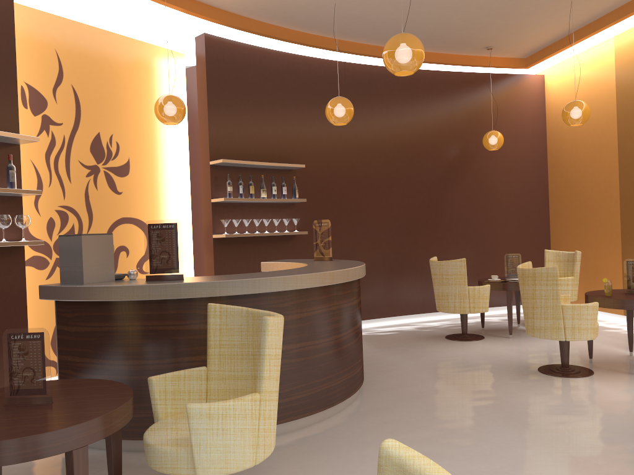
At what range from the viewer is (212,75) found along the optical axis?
6545 mm

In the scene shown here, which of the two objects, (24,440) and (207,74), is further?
(207,74)

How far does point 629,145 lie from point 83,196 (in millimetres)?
6807

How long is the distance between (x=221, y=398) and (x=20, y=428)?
1.07m

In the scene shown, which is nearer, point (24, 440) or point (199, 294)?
point (24, 440)

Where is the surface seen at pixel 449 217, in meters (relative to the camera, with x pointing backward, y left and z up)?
(-8.46, -2.05, 0.31)

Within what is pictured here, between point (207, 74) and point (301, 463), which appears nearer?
point (301, 463)

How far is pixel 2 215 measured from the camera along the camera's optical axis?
4.38m

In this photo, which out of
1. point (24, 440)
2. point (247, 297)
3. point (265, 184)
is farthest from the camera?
point (265, 184)

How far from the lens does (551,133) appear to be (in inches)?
345

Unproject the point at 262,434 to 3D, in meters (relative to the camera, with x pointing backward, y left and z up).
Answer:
(-2.48, 0.25, -0.89)

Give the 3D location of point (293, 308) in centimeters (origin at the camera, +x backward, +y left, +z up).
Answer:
(-382, 16, -50)

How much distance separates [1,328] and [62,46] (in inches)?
122

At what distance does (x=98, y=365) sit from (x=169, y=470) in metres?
1.44

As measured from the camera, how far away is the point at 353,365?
4.37 meters

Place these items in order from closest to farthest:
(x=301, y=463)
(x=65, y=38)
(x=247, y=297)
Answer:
(x=301, y=463), (x=247, y=297), (x=65, y=38)

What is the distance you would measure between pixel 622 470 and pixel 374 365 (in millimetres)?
2825

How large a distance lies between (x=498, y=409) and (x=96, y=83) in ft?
17.4

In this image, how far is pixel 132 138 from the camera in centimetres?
652

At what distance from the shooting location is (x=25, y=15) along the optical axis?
18.2 feet

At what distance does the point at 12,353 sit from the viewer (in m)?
2.42

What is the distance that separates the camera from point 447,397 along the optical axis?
4.48m

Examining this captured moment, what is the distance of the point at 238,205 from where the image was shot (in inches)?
266
